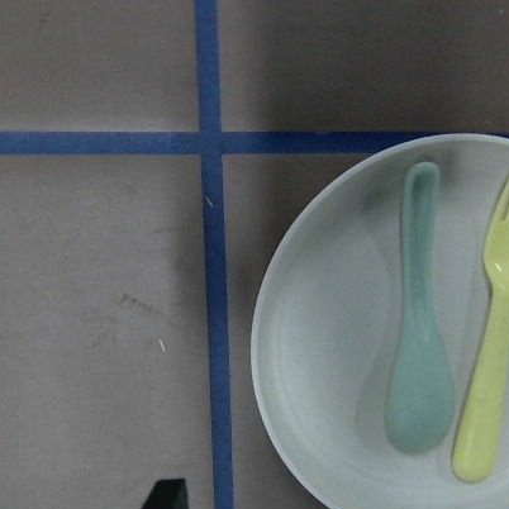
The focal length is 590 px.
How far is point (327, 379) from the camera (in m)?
0.309
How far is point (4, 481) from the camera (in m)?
0.297
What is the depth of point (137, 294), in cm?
28.7
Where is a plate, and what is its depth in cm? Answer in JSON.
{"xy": [329, 300], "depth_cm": 30.0}
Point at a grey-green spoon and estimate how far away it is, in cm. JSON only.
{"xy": [419, 410], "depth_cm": 31.6}
